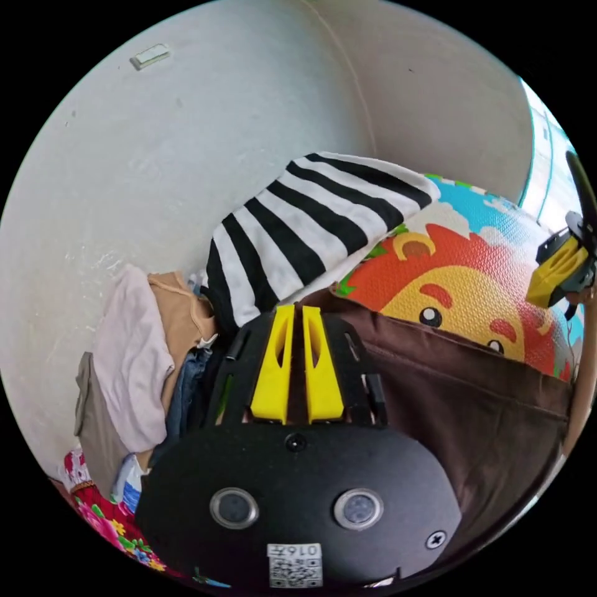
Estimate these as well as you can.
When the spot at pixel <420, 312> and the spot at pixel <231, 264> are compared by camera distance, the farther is the spot at pixel <231, 264>.
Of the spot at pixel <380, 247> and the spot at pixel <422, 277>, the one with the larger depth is the spot at pixel <380, 247>.
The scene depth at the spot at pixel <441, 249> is 21 cm.
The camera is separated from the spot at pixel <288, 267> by 21 cm.
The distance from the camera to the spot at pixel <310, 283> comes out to 22 cm.
